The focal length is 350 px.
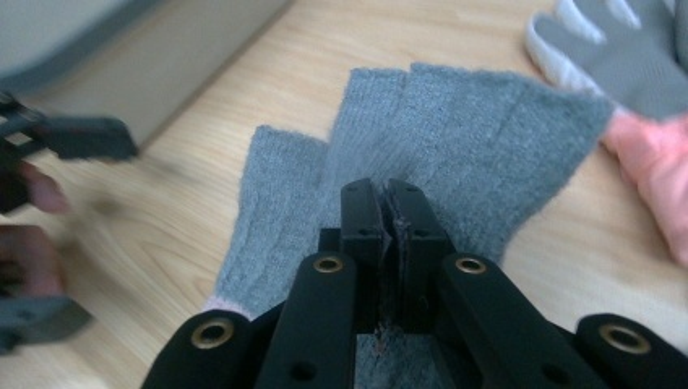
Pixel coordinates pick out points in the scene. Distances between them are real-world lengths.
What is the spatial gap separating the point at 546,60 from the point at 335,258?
0.754ft

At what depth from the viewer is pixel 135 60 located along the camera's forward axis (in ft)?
0.775

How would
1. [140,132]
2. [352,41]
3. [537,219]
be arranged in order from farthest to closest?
[352,41] > [140,132] > [537,219]

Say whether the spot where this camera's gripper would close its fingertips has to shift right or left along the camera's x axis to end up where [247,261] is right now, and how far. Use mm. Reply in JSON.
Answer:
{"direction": "left", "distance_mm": 49}

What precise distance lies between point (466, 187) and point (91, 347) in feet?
0.702

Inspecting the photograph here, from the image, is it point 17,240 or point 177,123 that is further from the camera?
point 177,123

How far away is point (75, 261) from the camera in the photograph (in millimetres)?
224

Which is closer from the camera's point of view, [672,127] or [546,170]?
[546,170]

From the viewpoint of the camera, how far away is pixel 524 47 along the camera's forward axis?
0.261 m

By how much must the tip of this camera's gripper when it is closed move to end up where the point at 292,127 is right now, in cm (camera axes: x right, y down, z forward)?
(-4.5, -5.5, 14.4)

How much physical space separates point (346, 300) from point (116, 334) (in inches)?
7.59

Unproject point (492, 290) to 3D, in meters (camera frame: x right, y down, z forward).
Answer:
(0.026, 0.017, 0.062)

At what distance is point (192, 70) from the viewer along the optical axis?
0.915 ft

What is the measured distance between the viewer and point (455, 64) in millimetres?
263

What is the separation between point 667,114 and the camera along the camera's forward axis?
16.8cm

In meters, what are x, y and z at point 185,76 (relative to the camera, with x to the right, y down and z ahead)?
(-0.124, -0.092, 0.275)

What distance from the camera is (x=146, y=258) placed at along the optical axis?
21.7 cm

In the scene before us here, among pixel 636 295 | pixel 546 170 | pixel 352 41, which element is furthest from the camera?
pixel 352 41

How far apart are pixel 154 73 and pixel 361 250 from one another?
0.806ft

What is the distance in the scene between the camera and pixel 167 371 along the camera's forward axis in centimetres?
4.9

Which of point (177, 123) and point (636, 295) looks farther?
point (177, 123)

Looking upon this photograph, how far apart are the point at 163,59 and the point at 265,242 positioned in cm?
18.9

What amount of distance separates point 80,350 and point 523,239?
0.246 metres

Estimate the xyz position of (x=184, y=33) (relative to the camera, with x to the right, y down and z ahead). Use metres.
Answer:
(-0.118, -0.119, 0.259)

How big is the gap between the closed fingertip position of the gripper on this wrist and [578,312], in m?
0.121

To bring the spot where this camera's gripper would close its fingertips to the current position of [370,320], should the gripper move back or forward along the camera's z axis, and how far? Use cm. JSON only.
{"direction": "back", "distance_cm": 3.5}

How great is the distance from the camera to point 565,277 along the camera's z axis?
0.170 m
